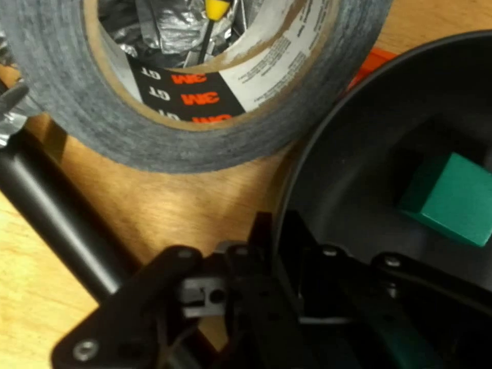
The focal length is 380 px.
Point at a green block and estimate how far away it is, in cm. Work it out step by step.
Location: (466, 200)
Edges: (437, 231), (476, 163)
Apparent size = sqrt((476 - 437)^2 + (231 - 163)^2) = 78 px
True size ≈ 3.4 cm
Distance from the camera = focal length * true size / apparent size = 380 * 3.4 / 78 = 16.6 cm
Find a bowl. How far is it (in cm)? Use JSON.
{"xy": [353, 168], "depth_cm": 19.1}
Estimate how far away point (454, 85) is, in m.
0.160
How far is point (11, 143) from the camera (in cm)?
16.4
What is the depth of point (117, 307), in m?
0.097
